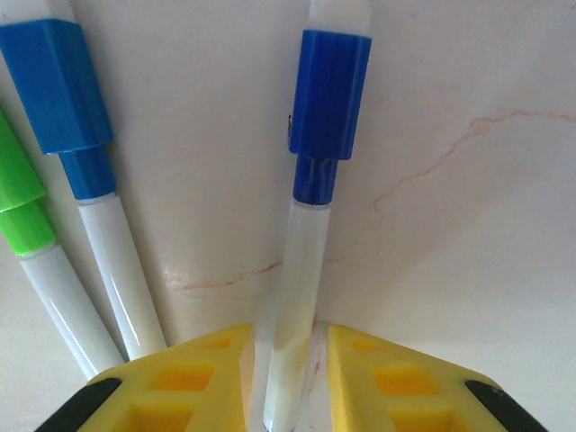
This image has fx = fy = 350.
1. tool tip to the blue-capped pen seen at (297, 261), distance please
Estimated at 0.9 inches.
